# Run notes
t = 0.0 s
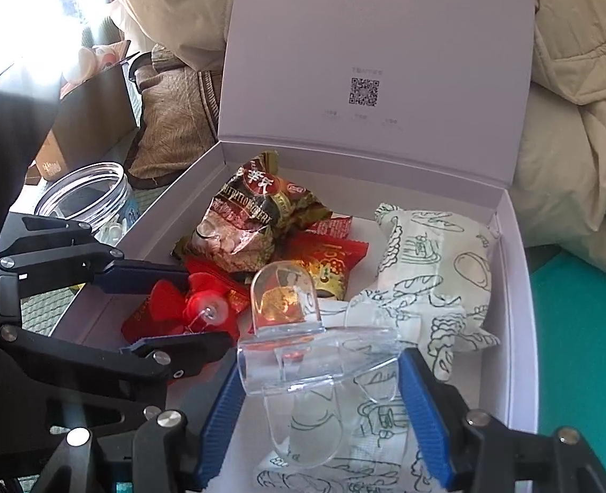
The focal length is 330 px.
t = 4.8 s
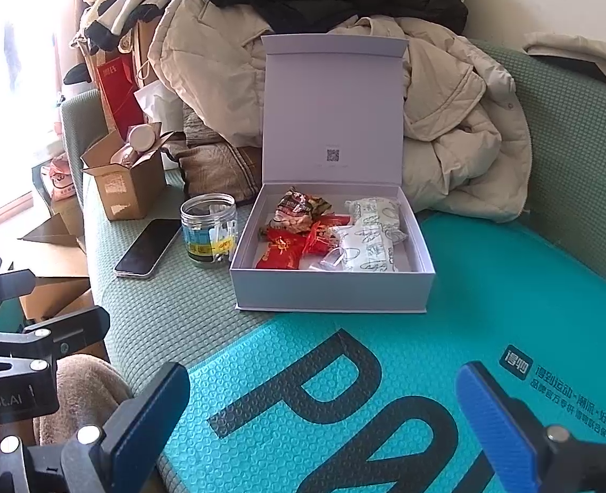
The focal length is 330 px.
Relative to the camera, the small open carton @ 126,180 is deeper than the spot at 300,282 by 6.2 in.
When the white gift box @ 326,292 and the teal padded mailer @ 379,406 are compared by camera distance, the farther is the white gift box.
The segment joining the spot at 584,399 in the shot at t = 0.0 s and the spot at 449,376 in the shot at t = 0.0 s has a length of 5.1 in.
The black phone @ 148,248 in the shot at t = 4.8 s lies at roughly 18.5 in from the camera.
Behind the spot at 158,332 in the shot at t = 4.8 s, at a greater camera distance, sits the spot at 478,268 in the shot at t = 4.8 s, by 2.9 in.
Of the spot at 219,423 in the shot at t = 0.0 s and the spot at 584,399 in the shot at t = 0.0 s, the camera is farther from the spot at 584,399 in the shot at t = 0.0 s.
